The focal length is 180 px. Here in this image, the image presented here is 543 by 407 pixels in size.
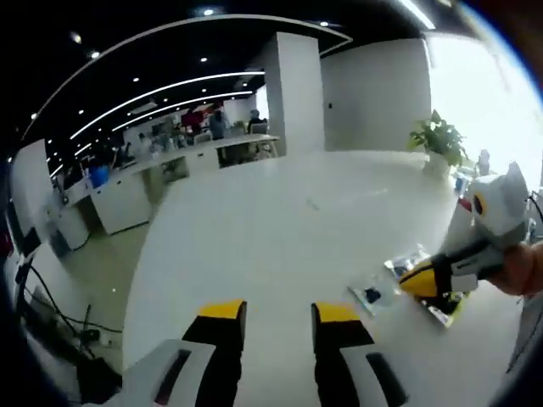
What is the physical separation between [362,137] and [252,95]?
3.885 meters

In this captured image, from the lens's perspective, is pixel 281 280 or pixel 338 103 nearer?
pixel 281 280

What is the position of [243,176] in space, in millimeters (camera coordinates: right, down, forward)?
(-147, -181, 704)

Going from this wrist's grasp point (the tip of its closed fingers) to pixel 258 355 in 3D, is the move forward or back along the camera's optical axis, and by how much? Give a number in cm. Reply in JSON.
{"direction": "forward", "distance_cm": 3.8}

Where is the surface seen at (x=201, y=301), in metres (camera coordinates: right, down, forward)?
(-0.116, 0.118, 0.230)

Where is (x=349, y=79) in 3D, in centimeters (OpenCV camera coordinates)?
(115.9, -239.6, 215.5)

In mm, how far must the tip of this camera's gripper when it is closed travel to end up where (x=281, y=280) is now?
140

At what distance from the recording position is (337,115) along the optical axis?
277.8cm

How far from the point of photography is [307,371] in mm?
141

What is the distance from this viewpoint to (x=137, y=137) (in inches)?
136.71

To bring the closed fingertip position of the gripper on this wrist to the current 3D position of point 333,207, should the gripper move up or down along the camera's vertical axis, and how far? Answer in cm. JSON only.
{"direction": "up", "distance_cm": 8.6}

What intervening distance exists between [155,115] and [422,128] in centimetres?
622.6

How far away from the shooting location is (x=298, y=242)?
13.05 inches

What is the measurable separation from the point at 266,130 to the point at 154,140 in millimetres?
3344

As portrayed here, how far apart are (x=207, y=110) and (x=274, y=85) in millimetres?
2534

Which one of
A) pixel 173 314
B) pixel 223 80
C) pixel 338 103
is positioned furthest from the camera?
pixel 223 80

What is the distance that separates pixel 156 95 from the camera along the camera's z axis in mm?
3298

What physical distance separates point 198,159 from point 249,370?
7.168ft

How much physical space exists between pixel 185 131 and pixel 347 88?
392.4 cm

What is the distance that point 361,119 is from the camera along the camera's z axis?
236.3 centimetres

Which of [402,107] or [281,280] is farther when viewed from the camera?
[402,107]

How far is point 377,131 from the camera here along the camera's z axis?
217.4cm

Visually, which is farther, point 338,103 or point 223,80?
point 223,80

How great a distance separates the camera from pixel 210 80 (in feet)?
12.172

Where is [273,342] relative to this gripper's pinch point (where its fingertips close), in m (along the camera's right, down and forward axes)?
(-0.005, 0.091, 0.051)

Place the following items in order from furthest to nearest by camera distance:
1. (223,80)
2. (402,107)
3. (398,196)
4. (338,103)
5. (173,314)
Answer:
(223,80) → (338,103) → (402,107) → (398,196) → (173,314)

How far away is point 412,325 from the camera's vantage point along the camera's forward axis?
15.8 centimetres
